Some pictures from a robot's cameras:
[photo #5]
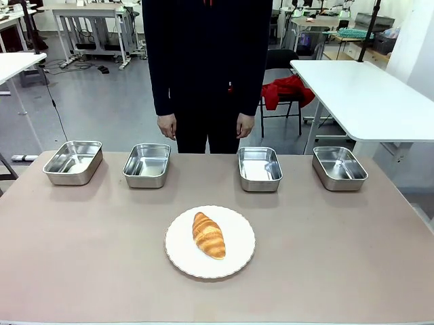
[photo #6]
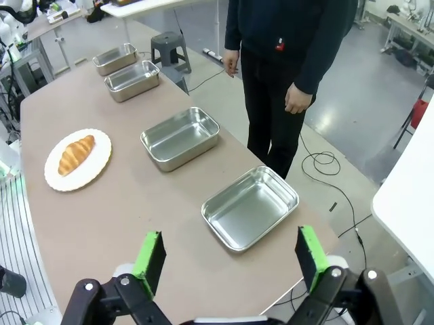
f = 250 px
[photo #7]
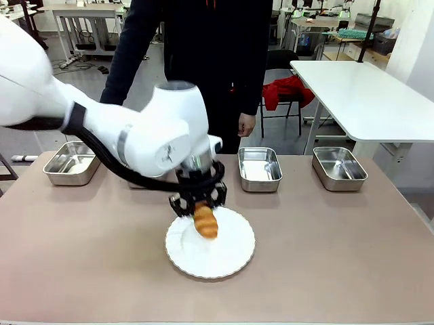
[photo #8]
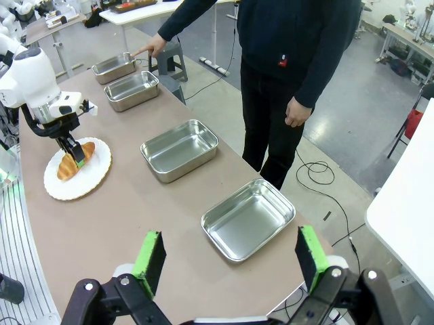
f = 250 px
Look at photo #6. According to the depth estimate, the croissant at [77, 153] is 60.2 centimetres from the camera.
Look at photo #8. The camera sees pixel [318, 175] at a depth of 171.1 centimetres.
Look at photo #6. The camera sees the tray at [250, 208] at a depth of 54.0 centimetres.
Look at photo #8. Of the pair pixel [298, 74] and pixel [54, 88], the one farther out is pixel [298, 74].
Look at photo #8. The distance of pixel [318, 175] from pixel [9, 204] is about 186.0 centimetres.
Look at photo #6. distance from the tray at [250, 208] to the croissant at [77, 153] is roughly 48.5 centimetres
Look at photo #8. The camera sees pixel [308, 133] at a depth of 199.9 centimetres.
